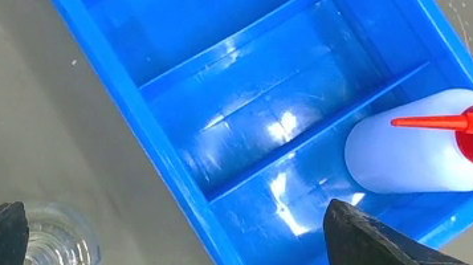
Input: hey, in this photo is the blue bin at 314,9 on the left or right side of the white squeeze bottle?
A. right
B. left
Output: B.
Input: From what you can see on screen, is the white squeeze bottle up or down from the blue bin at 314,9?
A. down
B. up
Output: A.
